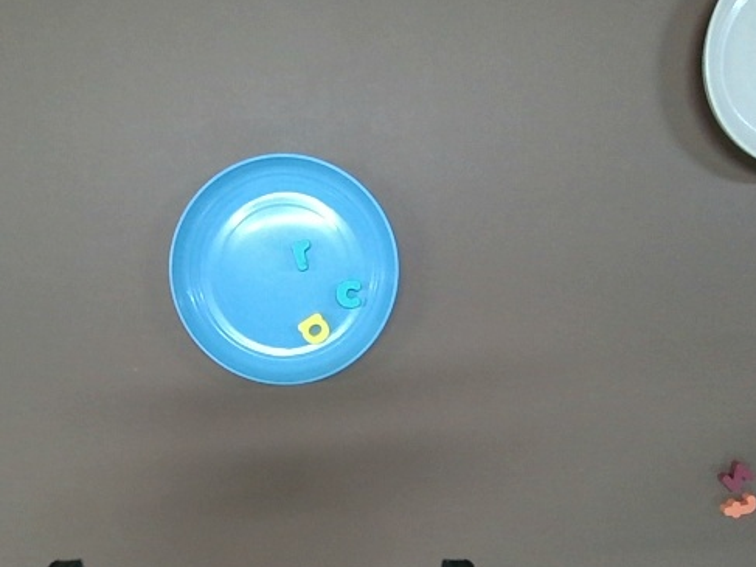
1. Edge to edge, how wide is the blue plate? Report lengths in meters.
0.198 m
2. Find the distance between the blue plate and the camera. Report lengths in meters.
0.535 m
